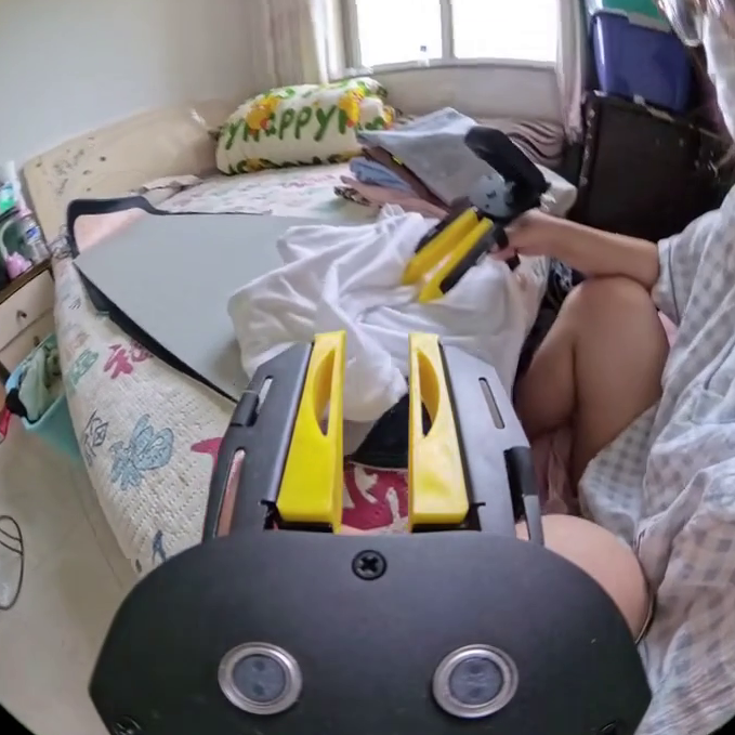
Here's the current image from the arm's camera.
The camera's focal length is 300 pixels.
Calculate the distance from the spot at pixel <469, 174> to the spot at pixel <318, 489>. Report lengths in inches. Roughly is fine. 26 inches
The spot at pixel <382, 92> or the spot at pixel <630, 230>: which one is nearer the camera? Going with the spot at pixel <630, 230>.
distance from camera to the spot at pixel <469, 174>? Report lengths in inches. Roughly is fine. It's roughly 20 inches from the lens.
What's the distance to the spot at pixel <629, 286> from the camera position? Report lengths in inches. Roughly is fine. Looks like 13 inches.
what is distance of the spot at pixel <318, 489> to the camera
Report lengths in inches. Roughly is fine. Approximately 3 inches.
